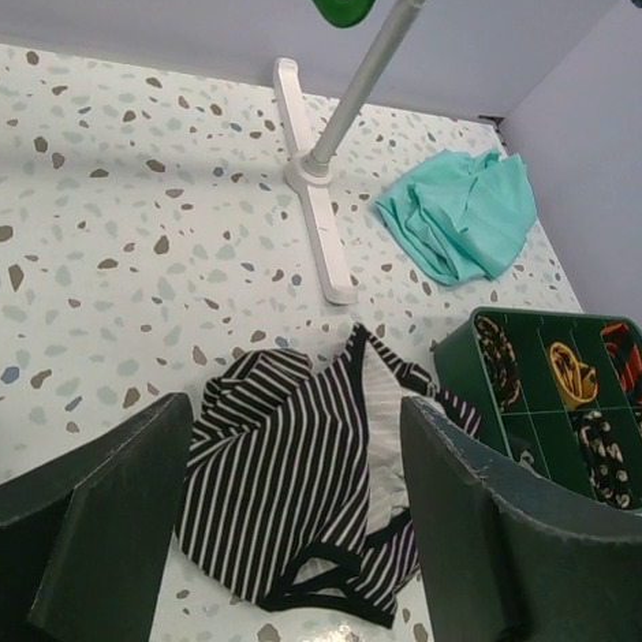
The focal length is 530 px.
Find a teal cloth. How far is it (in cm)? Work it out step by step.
Position in the image: (459, 219)
Opposite edges: (431, 158), (505, 269)
Apparent span = sqrt((505 - 431)^2 + (269 - 158)^2) = 133 px
True span ≈ 19.8 cm
Depth = focal length * true span / apparent span = 530 * 19.8 / 133 = 78.9 cm
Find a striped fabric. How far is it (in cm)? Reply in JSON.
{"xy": [280, 522], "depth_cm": 40.4}
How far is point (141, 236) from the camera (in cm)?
53.6
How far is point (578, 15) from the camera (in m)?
0.801
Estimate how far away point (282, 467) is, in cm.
40.3
